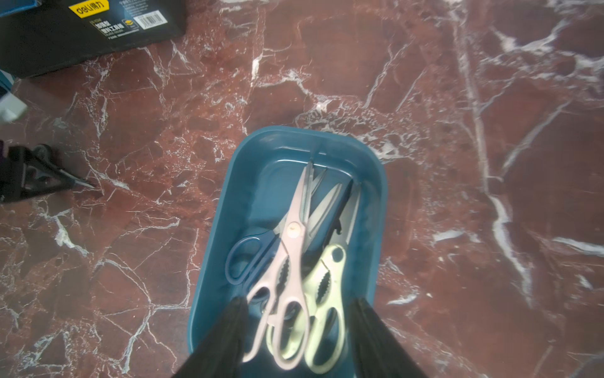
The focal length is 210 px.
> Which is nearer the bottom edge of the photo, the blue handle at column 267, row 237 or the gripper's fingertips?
the gripper's fingertips
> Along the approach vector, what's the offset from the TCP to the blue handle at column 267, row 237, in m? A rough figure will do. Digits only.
0.14
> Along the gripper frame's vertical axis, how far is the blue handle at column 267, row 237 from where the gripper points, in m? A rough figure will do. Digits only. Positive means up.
-0.07
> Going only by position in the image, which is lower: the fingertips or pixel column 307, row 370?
pixel column 307, row 370
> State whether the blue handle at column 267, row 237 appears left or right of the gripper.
left
